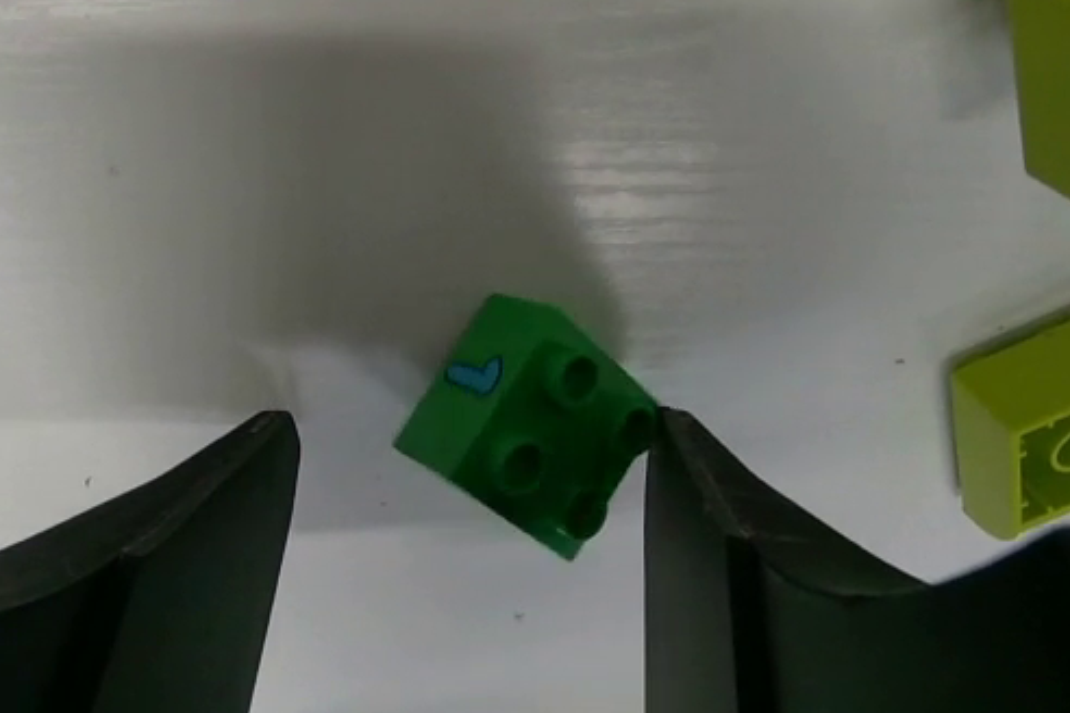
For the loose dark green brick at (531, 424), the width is 3.6 cm.
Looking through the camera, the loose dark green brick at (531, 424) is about 13.6 cm away.
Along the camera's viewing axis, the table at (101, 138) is 12.1 cm out.
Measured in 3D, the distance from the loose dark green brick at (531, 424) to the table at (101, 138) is 7.7 cm.
